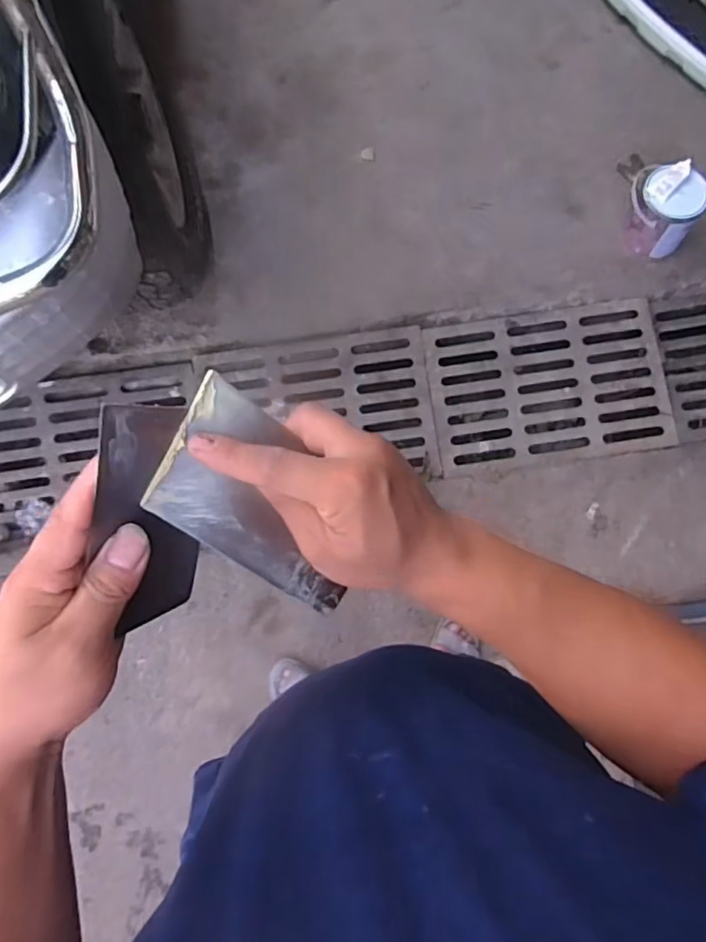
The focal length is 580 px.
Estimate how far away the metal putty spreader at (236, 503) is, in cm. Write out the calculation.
Opposite edges: (152, 476), (346, 589)
True size ≈ 12.2 cm
Size in the image = √((346 − 152)² + (589 − 476)²) = 225 px
Depth = focal length × true size ÷ size in the image = 580 × 12.2 ÷ 225 = 31.4 cm
